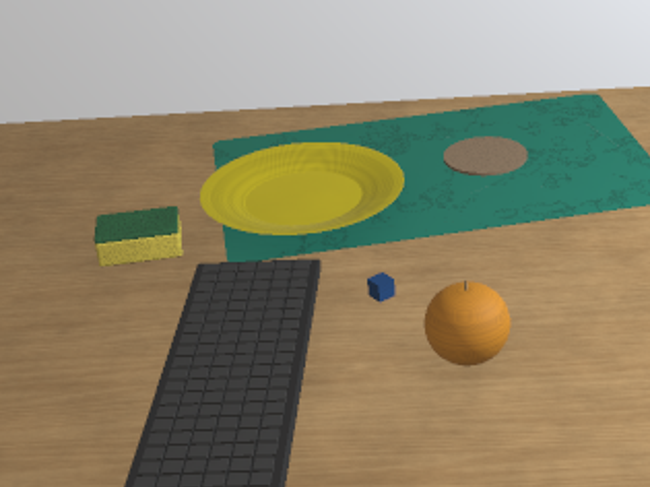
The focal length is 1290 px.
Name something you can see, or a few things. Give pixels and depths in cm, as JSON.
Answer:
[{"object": "keyboard", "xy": [221, 417], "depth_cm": 113.1}, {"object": "sponge", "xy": [139, 236], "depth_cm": 140.5}]

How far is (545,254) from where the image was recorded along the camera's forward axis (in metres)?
1.355

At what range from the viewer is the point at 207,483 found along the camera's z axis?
41.56 inches

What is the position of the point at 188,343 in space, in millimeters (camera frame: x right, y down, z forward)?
(-128, 95, 1240)

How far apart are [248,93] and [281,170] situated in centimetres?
51.6

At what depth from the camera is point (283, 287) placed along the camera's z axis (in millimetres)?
1313

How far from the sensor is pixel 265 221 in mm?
1467

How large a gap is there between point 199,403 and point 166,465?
86mm

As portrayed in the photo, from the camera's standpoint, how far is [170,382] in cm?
118.6

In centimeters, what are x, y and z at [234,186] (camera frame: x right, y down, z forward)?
(-10.6, -6.7, 153.8)

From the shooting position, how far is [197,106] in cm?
207.8

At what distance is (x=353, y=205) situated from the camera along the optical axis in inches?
58.39

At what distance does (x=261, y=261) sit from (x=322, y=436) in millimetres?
297

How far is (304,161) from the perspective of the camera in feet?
5.192
